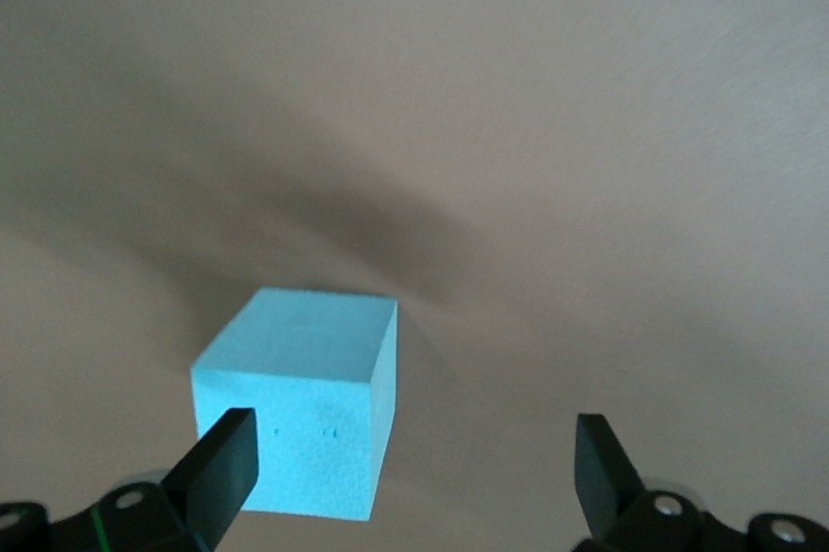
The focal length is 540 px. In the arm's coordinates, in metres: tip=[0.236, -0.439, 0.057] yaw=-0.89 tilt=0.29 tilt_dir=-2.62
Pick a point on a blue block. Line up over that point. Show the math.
Blue block: at (309, 358)
Spot straight below the gripper: (434, 323)
Error right in the picture ~ -0.036 m
Error up in the picture ~ 0.018 m, after correcting for the viewing angle (in raw pixels, the point is below the landing spot)
Picture right, in the arm's axes = (cos(yaw), sin(yaw)) = (cos(-0.89), sin(-0.89)) = (0.629, -0.777)
Picture up, in the arm's axes = (-sin(yaw), cos(yaw)) = (0.777, 0.629)
Move = error right * picture right + error up * picture up = -0.036 * (0.629, -0.777) + 0.018 * (0.777, 0.629) = (-0.009, 0.039) m
New position = tip + move = (0.236, -0.439) + (-0.009, 0.039) = (0.227, -0.400) m
Length of the move = sqrt((-0.009)**2 + 0.039**2) = 0.040 m
Lined up to begin with (within 0.02 m)? 0.040 >= 0.02, so no
